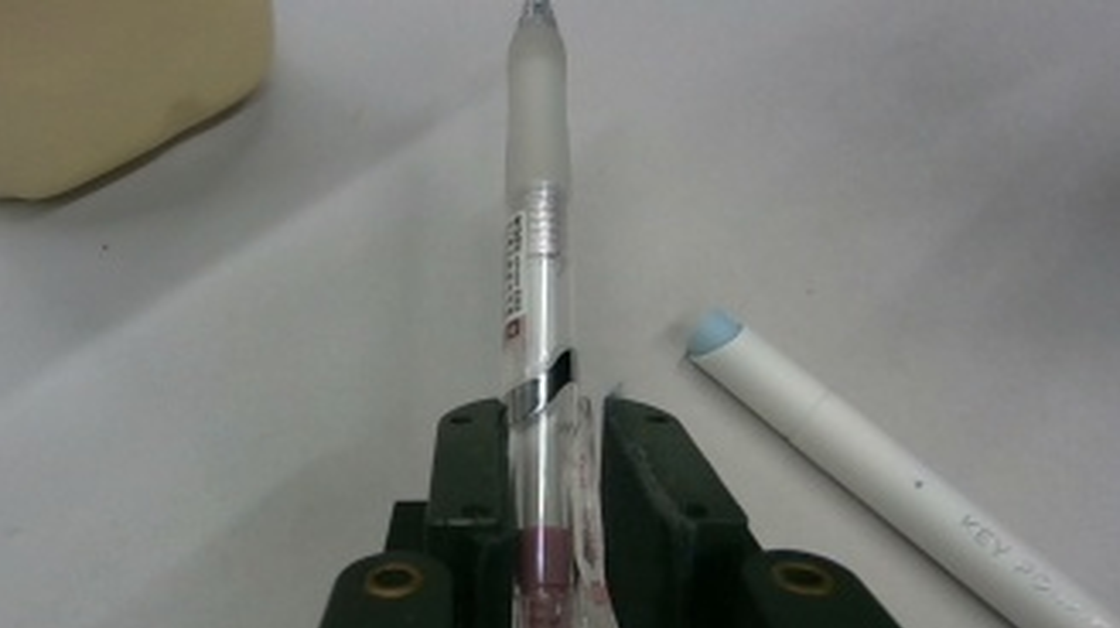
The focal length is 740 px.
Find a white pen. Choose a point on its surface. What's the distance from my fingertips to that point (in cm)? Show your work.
Where the fingertips would meet: pixel (554, 459), depth ≈ 11.4 cm
White pen: pixel (913, 503), depth ≈ 13.7 cm
Forward = object depth - fingertip depth = 13.7 - 11.4 = 2.3 cm
Right of the fingertips ≈ 6.9 cm
Down from the fingertips ≈ 1.0 cm
Distance = √(forward² + right² + down²) = √(2.3² + 6.9² + 1.0²) = 7.3 cm
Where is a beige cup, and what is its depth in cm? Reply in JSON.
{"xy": [25, 76], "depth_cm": 13.4}
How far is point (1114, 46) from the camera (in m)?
0.23
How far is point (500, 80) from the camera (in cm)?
19.8
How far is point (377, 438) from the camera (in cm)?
14.6
